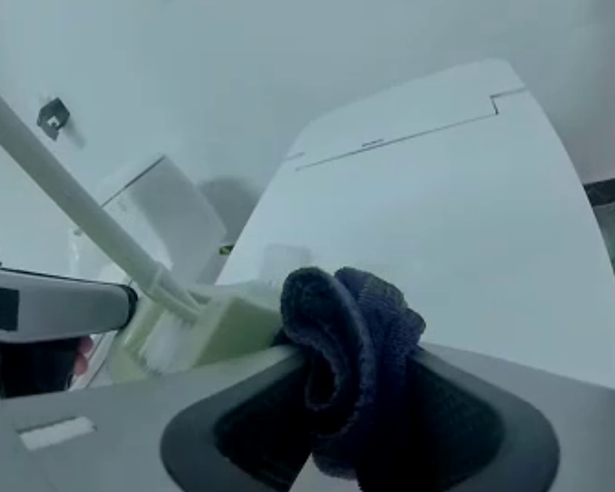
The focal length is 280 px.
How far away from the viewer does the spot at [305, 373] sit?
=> ~9.6 cm.
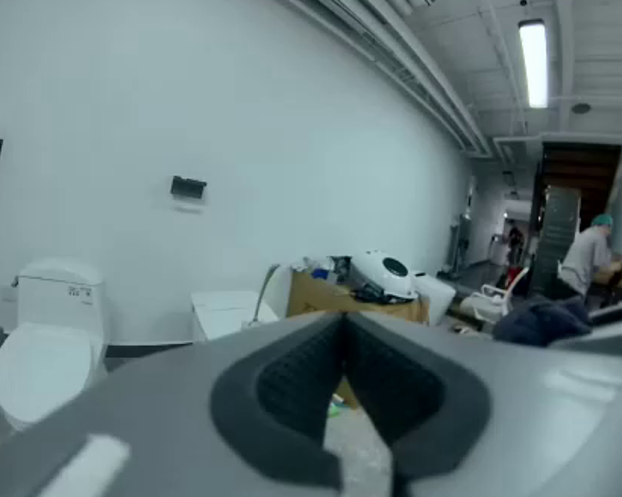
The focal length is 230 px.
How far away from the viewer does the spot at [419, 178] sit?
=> ~256.9 cm.
